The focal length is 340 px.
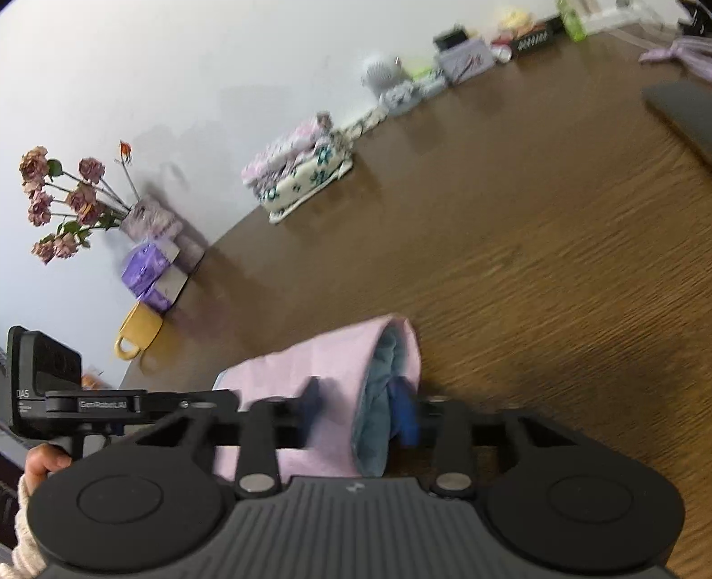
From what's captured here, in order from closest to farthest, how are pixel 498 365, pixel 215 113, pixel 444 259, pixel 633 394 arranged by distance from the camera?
1. pixel 633 394
2. pixel 498 365
3. pixel 444 259
4. pixel 215 113

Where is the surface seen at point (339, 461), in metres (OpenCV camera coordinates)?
(-0.007, 0.070, 0.124)

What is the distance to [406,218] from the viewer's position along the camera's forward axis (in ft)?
1.01

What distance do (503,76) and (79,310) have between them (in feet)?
5.59

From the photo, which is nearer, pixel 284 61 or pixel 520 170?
pixel 520 170

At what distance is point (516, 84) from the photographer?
37.8cm

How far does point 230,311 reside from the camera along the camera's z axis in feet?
1.43

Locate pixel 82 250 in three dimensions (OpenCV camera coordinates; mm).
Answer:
(-995, -154, 921)

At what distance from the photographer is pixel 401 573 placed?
1.34 inches

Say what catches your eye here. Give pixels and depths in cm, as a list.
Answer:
- back wall (132, 65): 54.9 cm

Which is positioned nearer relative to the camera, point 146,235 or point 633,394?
point 633,394

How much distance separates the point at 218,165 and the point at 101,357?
1329 mm

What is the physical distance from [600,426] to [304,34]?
2.504 ft

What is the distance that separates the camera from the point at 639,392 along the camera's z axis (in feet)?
0.33

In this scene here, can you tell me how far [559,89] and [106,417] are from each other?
53.3 centimetres

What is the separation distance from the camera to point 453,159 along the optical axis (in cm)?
33.1

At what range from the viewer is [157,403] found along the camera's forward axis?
0.600 feet

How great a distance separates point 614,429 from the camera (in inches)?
3.88
